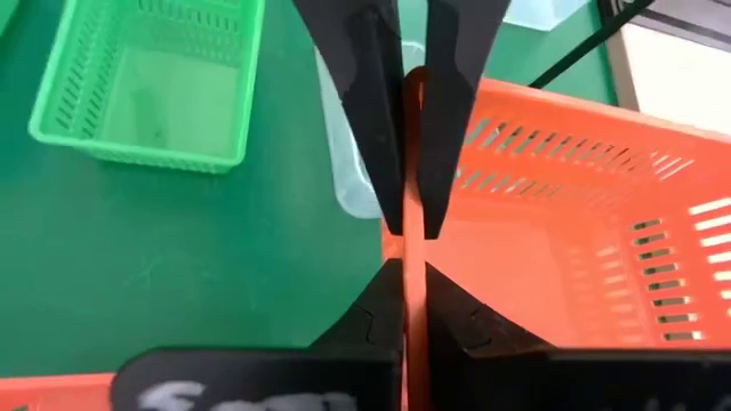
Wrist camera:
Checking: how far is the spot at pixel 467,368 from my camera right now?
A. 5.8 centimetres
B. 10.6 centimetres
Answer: A
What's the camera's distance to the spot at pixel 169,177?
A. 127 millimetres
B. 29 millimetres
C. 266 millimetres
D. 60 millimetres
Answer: C
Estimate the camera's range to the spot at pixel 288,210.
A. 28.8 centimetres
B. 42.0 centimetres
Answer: A
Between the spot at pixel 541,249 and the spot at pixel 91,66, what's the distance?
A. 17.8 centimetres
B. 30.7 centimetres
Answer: B
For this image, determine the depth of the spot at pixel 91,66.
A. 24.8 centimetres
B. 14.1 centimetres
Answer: A
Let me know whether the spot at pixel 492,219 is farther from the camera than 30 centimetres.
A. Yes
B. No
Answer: B
